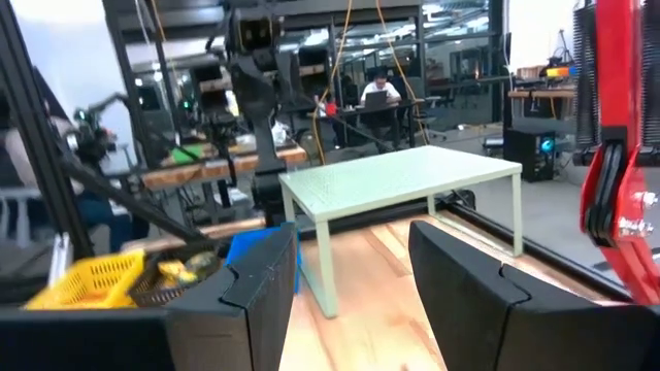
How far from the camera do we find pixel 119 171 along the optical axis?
164.1cm

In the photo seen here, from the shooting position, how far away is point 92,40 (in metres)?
3.211

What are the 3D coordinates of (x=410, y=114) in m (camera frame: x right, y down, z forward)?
(1.034, -0.858, 4.232)

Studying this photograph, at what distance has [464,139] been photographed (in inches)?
177.06

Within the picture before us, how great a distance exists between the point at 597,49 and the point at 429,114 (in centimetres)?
454.2

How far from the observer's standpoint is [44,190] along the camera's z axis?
1.794ft

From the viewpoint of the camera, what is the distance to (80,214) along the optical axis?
58.2cm

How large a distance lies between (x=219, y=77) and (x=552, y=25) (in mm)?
4341

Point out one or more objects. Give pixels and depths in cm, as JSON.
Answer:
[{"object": "green stand", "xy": [402, 181], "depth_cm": 47.3}]

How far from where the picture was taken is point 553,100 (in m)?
3.354

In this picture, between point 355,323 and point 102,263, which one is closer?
point 355,323

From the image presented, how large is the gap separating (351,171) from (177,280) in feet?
1.057

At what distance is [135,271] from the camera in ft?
1.767

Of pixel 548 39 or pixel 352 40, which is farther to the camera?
pixel 352 40

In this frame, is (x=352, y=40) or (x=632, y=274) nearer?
(x=632, y=274)

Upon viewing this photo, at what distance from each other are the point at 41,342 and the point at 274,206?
0.632 m

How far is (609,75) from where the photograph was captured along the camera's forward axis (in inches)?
5.61

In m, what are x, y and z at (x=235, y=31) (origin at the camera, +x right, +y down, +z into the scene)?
(-0.125, -0.203, 0.448)
